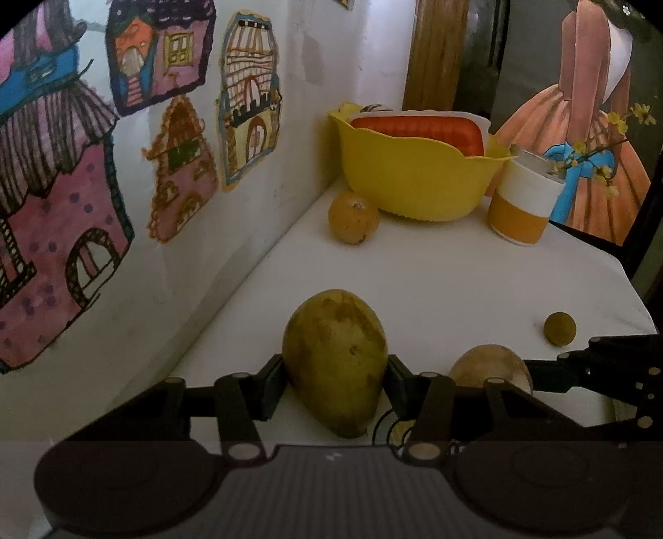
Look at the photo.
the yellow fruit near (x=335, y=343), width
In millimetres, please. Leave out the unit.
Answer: 47
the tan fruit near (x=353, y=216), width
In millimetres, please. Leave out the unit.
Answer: 45
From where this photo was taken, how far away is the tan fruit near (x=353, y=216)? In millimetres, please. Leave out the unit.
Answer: 260
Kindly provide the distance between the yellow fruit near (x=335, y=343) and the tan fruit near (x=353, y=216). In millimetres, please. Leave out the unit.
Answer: 159
